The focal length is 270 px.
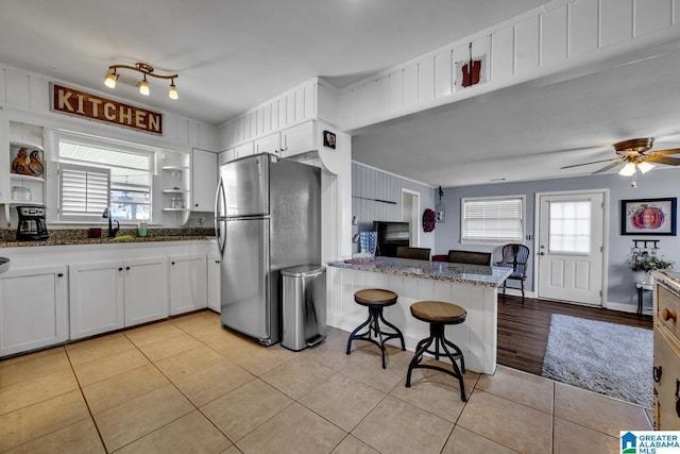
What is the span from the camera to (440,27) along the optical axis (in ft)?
6.05

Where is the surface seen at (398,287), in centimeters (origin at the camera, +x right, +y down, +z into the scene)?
(56, 58, 255)

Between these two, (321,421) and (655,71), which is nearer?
(321,421)

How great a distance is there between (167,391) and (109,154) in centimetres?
282

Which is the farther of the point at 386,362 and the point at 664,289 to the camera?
the point at 386,362

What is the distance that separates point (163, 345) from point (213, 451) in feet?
5.28

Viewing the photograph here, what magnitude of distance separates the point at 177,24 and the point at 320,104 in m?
1.21

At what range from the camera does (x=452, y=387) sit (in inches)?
75.8

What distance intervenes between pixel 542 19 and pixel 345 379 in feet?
8.98

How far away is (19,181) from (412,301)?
155 inches

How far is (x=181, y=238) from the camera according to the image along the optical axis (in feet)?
10.7

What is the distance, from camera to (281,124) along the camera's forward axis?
295 cm

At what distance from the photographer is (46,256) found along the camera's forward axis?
2428mm

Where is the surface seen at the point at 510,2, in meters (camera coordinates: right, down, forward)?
(1.03, -1.35, 1.62)

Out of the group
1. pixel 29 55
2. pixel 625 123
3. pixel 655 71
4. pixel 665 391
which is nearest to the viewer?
pixel 665 391

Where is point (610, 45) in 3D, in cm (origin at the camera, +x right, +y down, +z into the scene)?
(148, -100, 147)

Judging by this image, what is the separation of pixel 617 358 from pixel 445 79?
3067 millimetres

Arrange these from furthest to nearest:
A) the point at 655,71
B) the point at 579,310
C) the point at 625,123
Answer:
the point at 579,310
the point at 625,123
the point at 655,71

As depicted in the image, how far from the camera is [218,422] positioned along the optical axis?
1583mm

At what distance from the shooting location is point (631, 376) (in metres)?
2.21

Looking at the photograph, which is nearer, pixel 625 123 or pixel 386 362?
pixel 386 362

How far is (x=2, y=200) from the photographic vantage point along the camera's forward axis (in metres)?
2.40

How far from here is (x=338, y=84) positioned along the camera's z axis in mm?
2686
